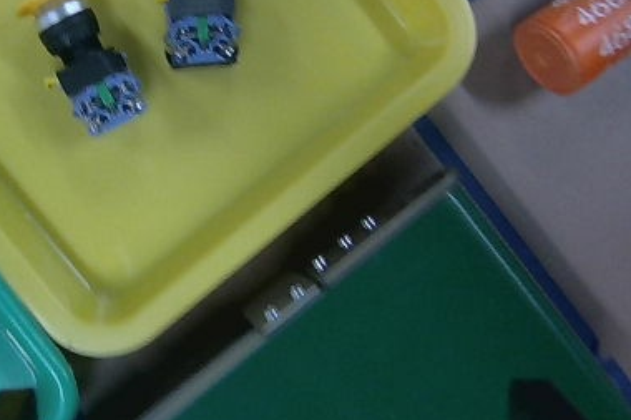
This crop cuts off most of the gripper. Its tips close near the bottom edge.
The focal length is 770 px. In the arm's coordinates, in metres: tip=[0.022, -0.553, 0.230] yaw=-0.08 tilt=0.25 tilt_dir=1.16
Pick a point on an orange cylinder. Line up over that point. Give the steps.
Orange cylinder: pixel (630, 2)
Where the gripper would land: (204, 299)
Gap right in the image: about 0.210 m
Gap up in the image: about 0.137 m
Image right, in the arm's axes = (cos(yaw), sin(yaw)) = (cos(-0.08), sin(-0.08)) = (0.997, -0.080)
Image up, in the arm's axes = (-sin(yaw), cos(yaw)) = (0.080, 0.997)
Move = gap right * image right + gap up * image up = 0.210 * (0.997, -0.080) + 0.137 * (0.080, 0.997) = (0.220, 0.120) m
Goal = tip + move = (0.022, -0.553) + (0.220, 0.120) = (0.242, -0.433) m
Distance to move = sqrt(0.220^2 + 0.120^2) = 0.251 m
Lined up to begin with (within 0.02 m)? 0.251 >= 0.02, so no
